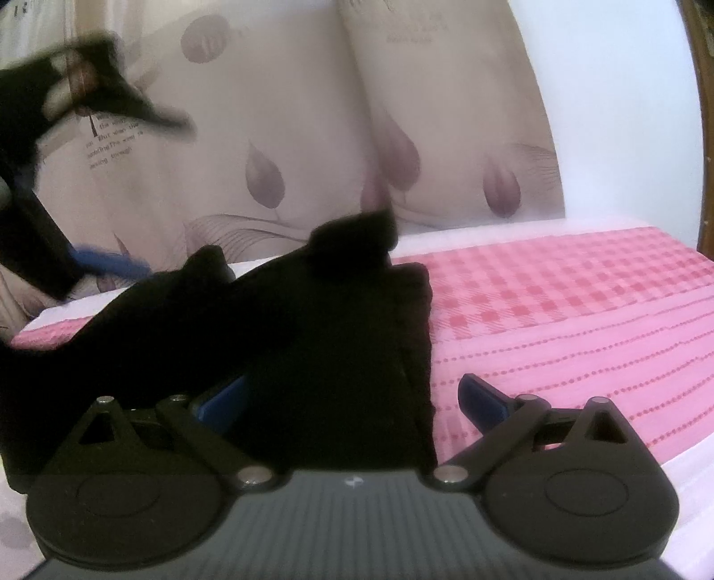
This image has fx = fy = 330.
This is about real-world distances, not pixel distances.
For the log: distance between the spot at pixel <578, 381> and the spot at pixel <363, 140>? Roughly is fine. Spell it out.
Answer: three hundred fifty-five millimetres
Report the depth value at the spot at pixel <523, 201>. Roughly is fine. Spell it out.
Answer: four hundred ten millimetres
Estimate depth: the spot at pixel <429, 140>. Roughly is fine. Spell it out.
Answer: three hundred fifty-one millimetres
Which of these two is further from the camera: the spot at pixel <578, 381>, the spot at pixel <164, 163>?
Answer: the spot at pixel <164, 163>
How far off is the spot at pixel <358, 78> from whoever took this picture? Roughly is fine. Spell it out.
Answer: three hundred forty-three millimetres
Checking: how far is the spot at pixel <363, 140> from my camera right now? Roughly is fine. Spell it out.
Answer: three hundred eighty-eight millimetres
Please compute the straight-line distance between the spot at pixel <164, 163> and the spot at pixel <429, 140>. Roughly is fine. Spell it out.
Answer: three hundred sixty-six millimetres
